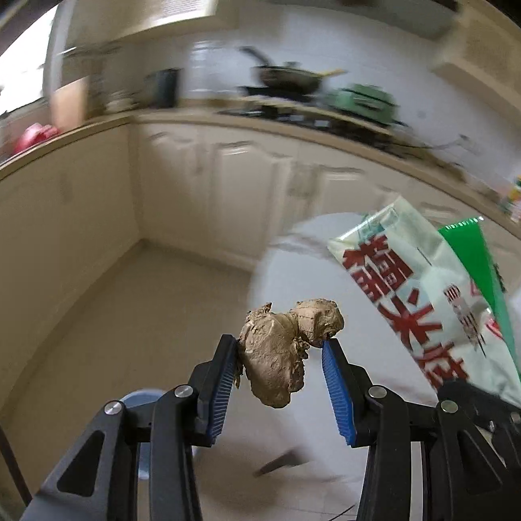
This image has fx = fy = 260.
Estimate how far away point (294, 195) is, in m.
0.874
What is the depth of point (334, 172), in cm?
78.4
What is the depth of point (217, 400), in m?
0.072
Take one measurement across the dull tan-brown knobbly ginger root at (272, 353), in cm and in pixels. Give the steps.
Real size ≈ 5.1 cm
Opposite edges: (250, 386), (310, 299)
Apparent size = √((310 − 250)² + (386 − 299)²) = 106 px
